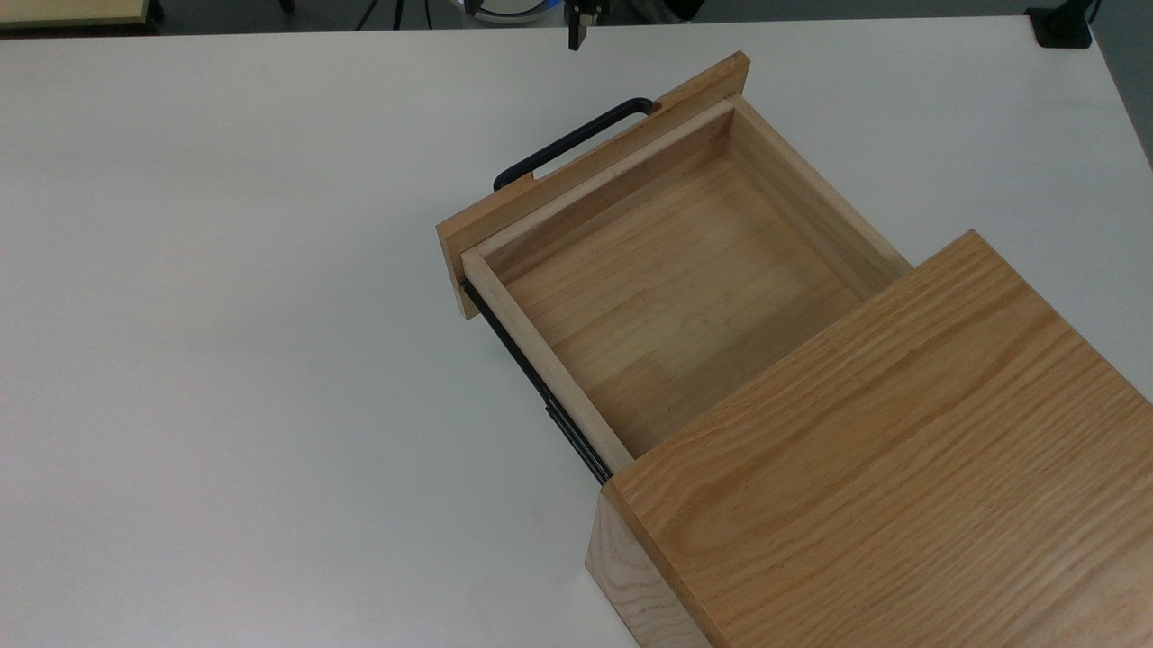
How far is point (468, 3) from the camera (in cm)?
65.0
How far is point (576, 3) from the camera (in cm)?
60.1
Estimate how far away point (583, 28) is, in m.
0.627
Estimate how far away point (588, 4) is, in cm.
60.4
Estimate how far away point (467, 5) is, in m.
0.653
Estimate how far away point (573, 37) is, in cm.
63.3
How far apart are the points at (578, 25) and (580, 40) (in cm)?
1.3
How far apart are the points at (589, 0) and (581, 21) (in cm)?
2.8
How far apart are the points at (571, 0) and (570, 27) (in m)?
0.027
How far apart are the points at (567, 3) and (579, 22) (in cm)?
2.2
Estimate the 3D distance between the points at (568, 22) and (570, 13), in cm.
1.0
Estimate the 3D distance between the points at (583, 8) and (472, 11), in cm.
10.7
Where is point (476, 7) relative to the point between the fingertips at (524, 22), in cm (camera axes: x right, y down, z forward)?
-4.0, -1.4, 0.4
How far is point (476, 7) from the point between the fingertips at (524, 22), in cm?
4.3
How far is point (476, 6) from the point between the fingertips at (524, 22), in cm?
4.3
